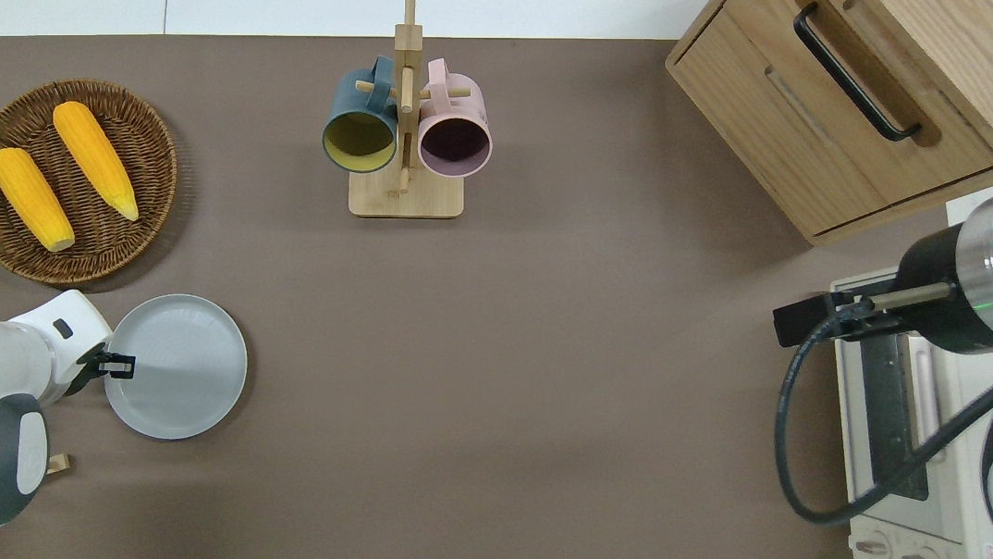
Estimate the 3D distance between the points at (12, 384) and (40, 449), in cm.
6.3
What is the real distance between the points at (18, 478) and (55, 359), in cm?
12.5
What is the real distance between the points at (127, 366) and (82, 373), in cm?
6.3
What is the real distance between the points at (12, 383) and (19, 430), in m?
0.043
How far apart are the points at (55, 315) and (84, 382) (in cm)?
10.2
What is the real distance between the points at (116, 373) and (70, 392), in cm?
6.8
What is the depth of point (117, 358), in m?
0.757
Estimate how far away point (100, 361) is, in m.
0.729
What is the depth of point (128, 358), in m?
0.751
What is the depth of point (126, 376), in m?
0.749
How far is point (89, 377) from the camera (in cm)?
70.8
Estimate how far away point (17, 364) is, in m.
0.560
